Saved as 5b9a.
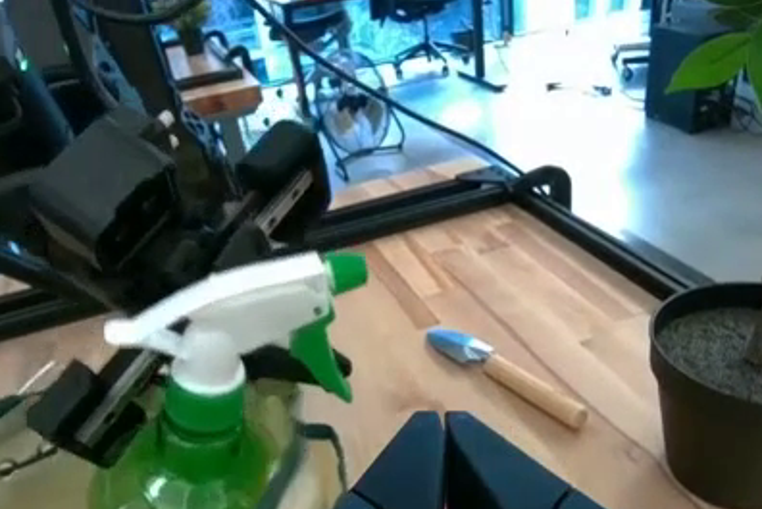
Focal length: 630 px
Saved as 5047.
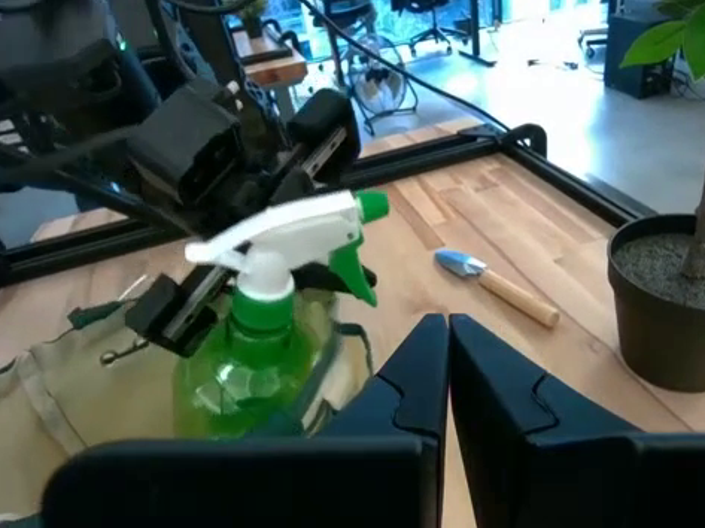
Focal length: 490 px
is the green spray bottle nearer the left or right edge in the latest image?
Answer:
Left
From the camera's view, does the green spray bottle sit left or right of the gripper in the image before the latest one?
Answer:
Left
